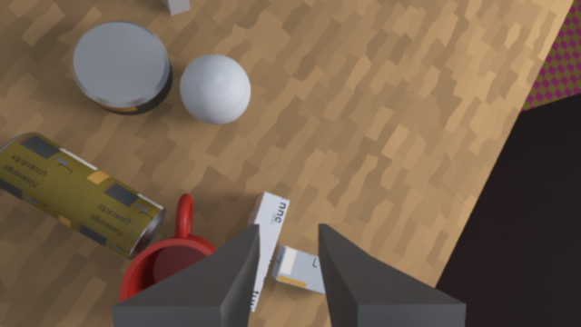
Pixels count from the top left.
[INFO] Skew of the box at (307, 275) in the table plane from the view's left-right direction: 18 degrees
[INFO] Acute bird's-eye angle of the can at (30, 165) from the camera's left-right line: 31 degrees
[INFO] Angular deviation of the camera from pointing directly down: 15 degrees
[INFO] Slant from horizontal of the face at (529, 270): 90 degrees
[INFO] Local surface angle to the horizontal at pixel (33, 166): 9 degrees
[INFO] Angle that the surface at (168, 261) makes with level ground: 0 degrees
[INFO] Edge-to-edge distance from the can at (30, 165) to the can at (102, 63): 2 inches
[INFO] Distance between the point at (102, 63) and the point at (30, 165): 4 inches
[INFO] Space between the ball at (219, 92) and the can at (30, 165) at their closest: 3 inches
